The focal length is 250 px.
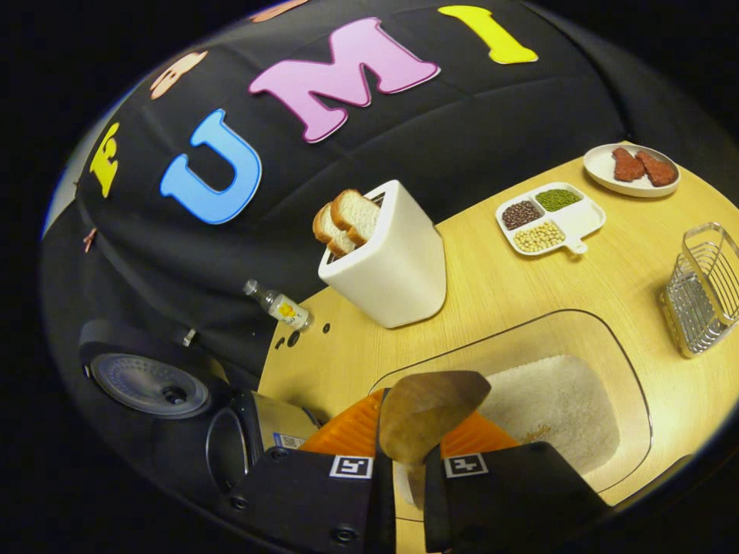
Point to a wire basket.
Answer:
[707,288]

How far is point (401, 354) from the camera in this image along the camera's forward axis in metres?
0.340

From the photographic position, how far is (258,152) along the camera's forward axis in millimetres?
450

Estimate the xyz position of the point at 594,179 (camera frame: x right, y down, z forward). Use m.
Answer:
(0.364, -0.194, 0.248)

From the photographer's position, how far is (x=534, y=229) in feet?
0.992

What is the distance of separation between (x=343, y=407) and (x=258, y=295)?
1.088 feet

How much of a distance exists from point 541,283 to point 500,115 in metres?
0.463

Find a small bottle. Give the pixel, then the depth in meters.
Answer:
(280, 306), 0.528 meters

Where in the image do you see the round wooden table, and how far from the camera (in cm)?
(496, 285), 30.5 cm

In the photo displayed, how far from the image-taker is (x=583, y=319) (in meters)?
0.186

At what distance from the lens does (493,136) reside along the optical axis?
428mm

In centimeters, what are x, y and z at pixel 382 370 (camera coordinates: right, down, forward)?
(1.7, 15.7, 34.3)

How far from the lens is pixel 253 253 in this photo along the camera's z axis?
626mm

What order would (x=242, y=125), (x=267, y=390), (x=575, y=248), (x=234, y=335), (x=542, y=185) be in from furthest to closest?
(x=234, y=335), (x=267, y=390), (x=242, y=125), (x=542, y=185), (x=575, y=248)

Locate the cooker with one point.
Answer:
(165, 385)

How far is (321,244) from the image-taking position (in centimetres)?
62.0

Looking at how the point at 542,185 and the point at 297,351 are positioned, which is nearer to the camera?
the point at 542,185

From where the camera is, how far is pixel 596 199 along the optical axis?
246mm

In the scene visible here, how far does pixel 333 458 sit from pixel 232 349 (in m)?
0.986

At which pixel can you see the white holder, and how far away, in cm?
(392, 265), 28.4 cm

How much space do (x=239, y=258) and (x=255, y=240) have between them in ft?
0.278

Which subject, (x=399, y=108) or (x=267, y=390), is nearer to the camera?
(x=399, y=108)
